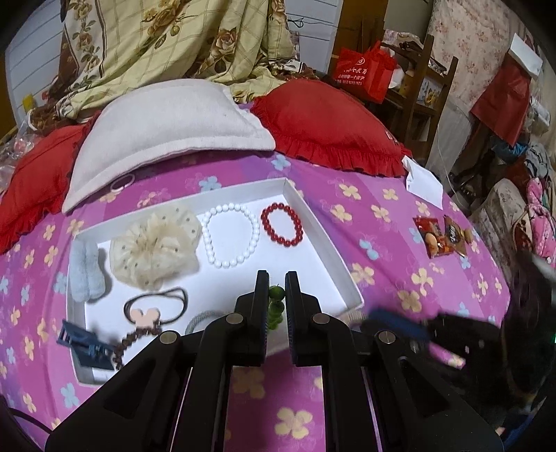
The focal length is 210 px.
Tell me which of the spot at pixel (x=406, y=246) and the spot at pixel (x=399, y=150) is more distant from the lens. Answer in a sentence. I think the spot at pixel (x=399, y=150).
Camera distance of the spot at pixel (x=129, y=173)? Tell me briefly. Roughly 12.9 in from the viewpoint.
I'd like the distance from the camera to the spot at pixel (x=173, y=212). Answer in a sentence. It's 9.9 in away.
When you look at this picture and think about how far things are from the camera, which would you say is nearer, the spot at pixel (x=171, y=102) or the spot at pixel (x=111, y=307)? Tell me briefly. The spot at pixel (x=111, y=307), it seems.
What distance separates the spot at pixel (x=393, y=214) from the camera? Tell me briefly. Estimated at 13.4 in.
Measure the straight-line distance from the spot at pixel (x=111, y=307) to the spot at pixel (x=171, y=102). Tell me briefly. Roughly 13.7 in in a straight line.
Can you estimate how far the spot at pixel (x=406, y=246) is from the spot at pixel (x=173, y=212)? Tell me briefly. About 13.7 in.
